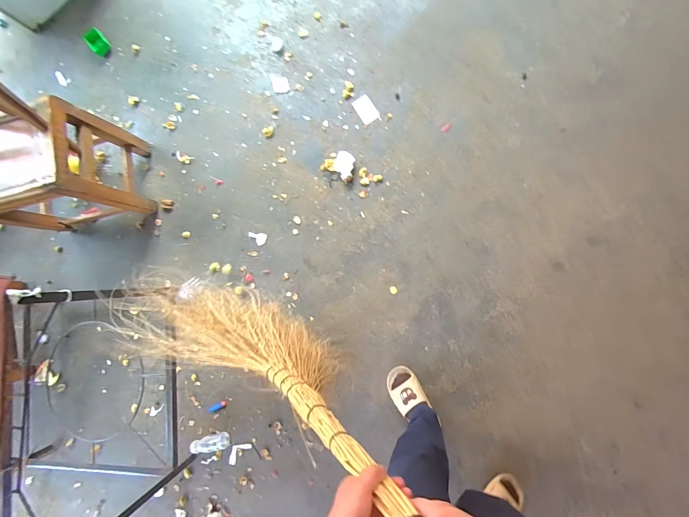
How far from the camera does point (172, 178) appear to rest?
1.222 metres

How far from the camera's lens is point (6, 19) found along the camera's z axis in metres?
1.393

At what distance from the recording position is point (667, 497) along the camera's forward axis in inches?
36.11

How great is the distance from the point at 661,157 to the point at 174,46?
1.618 meters

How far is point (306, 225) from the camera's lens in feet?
3.716

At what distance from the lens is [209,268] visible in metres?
1.163

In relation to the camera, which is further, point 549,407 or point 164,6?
point 164,6

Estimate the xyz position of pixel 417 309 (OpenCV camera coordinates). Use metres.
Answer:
(0.236, 0.164, 1.073)

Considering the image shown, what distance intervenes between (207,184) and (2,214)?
24.01 inches

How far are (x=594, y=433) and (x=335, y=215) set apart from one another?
101.3cm

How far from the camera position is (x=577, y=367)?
3.240 ft

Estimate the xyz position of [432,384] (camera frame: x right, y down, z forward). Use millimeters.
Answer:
(278, 394, 1044)

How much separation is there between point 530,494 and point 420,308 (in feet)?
1.994

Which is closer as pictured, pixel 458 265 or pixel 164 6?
pixel 458 265

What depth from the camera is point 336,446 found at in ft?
1.624

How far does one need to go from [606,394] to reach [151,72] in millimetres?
1846

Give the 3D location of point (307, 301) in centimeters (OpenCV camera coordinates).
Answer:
(-12.4, 14.6, 112.6)

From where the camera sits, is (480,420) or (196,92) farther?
(196,92)

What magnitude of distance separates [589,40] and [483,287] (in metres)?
0.851

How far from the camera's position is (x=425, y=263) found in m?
1.066

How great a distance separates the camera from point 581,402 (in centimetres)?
98.1
